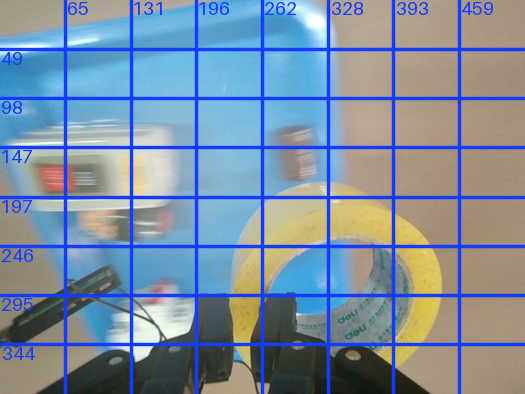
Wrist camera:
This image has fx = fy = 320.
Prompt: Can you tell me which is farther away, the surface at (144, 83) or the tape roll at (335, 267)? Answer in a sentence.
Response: The farther one is the tape roll at (335, 267).

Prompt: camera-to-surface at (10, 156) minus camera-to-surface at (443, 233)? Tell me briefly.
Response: Something like -7.6cm.

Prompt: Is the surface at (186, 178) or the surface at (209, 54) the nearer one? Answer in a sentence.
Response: The surface at (209, 54) is nearer.

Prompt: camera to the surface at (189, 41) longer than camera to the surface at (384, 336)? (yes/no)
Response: Yes.

